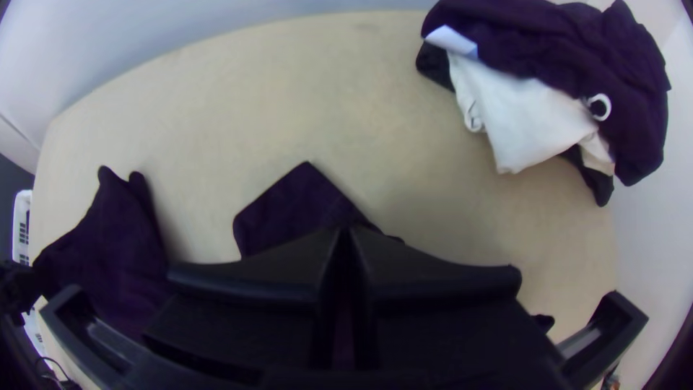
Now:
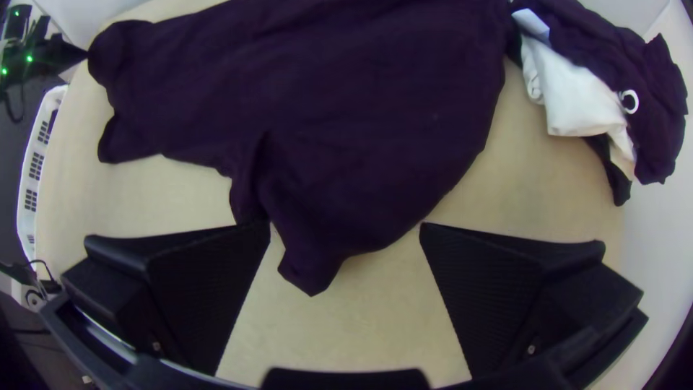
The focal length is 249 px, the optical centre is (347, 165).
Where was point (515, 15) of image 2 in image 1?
[430, 38]
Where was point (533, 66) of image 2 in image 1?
[467, 91]
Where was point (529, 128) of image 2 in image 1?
[475, 169]
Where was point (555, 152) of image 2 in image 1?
[513, 183]
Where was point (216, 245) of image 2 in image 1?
on the gripper
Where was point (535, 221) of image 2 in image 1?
hidden
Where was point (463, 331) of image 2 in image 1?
on the gripper
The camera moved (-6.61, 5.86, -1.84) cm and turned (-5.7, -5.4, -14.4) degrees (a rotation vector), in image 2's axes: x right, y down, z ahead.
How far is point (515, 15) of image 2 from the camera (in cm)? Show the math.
In image 1: (430, 38)
Lens distortion: too large to triangulate
Estimated depth ≈ 18.3 cm
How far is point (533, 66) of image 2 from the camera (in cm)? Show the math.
In image 1: (467, 91)
Lens distortion: too large to triangulate
Estimated depth ≈ 21.1 cm
